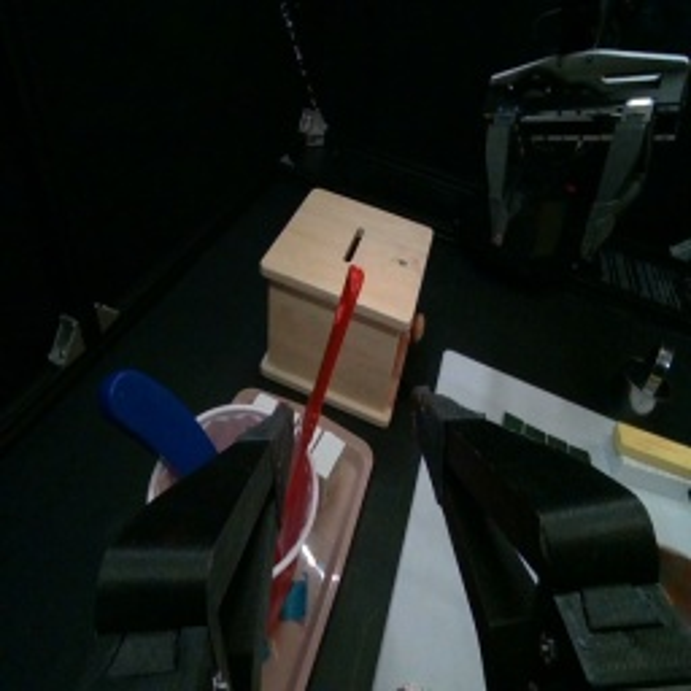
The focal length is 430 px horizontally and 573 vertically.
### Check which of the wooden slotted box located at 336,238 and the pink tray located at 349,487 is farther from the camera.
Probably the wooden slotted box.

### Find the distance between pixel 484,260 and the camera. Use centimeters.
Around 65.0 cm.

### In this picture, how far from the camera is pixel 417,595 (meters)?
0.334 m, roughly.

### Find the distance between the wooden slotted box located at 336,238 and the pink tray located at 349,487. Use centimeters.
roughly 19.2 cm

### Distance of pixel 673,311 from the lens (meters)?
That's 0.632 m.

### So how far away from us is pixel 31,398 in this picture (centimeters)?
Somewhere near 38.2 cm.

